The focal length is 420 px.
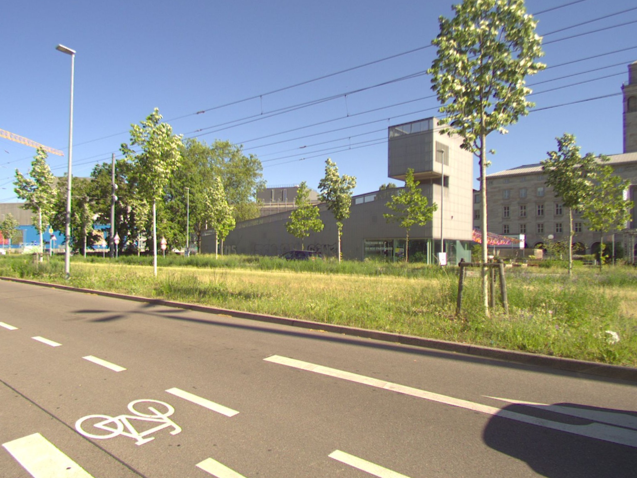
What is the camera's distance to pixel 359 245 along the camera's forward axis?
43810 millimetres

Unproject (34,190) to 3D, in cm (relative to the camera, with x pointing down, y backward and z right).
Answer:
(-235, -1954, -1409)

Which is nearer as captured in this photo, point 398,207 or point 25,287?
point 25,287

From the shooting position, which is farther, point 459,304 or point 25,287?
point 25,287

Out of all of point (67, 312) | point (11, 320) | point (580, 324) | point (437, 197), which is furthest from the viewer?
point (437, 197)

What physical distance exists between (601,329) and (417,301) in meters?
3.83

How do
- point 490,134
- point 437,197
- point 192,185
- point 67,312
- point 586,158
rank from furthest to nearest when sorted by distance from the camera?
point 192,185, point 437,197, point 586,158, point 67,312, point 490,134

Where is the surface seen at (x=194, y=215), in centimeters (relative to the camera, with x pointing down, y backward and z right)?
(-348, -6360, -1931)

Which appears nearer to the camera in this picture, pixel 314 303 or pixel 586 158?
pixel 314 303

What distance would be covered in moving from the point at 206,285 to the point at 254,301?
4424 millimetres

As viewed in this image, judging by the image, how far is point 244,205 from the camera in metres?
75.2

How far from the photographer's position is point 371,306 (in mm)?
8432

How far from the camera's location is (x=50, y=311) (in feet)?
30.6

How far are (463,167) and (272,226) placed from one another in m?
22.9

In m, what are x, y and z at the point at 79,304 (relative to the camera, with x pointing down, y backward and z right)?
(1.66, -10.32, -6.21)

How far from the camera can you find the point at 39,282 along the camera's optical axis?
15.1m

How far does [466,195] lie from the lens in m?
44.8

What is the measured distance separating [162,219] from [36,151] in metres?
36.8

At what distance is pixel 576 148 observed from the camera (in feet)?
53.6

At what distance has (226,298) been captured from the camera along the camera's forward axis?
384 inches

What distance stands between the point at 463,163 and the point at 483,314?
3975 centimetres

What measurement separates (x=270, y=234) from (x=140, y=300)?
42249 mm

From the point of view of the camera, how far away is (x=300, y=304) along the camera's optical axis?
353 inches
